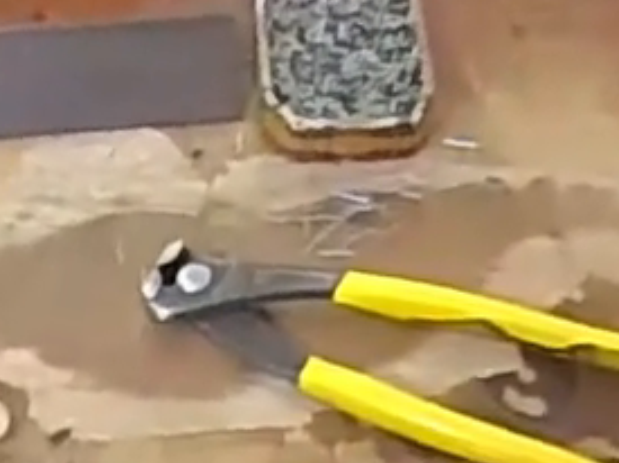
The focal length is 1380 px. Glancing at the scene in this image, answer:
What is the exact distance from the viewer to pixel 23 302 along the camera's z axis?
17.60 inches

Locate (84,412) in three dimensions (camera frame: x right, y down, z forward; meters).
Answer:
(-0.069, 0.055, 0.422)

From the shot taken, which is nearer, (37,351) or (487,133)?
(37,351)

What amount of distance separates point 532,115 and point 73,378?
19.3 centimetres

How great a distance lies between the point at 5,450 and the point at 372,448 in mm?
110

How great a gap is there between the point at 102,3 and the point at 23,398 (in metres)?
0.180

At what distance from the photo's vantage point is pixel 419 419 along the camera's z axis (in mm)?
417

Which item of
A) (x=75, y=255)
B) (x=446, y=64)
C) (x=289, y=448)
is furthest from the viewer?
(x=446, y=64)

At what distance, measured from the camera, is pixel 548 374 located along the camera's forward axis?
0.434 m

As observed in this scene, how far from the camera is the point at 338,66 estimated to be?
500mm

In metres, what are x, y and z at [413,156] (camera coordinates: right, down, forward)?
(0.036, -0.026, 0.486)

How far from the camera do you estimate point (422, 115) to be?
1.596ft

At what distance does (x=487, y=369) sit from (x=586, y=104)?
0.415 feet

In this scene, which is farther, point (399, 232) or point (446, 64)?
point (446, 64)

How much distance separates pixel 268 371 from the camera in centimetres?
43.5

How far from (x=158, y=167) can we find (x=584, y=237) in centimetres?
14.9

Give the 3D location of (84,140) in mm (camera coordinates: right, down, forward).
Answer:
(-81, -33, 493)

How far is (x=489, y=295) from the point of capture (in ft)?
1.460

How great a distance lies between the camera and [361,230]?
470mm

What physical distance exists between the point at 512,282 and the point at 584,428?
56mm

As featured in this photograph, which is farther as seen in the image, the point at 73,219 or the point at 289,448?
the point at 73,219

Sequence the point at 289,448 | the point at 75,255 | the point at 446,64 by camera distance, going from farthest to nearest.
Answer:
the point at 446,64
the point at 75,255
the point at 289,448

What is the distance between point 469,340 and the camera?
1.446 feet
